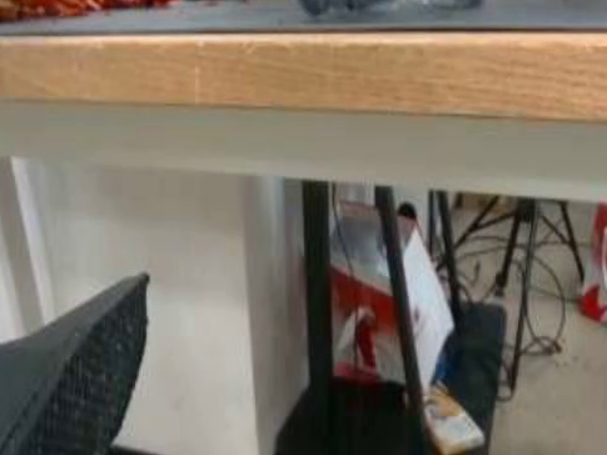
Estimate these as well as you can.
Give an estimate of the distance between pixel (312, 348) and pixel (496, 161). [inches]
40.2
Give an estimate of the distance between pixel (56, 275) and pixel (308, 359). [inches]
21.7
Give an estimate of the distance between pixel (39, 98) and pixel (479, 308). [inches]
58.6
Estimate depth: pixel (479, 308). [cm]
165.2
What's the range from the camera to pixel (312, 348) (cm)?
126.2
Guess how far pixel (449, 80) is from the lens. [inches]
9.2
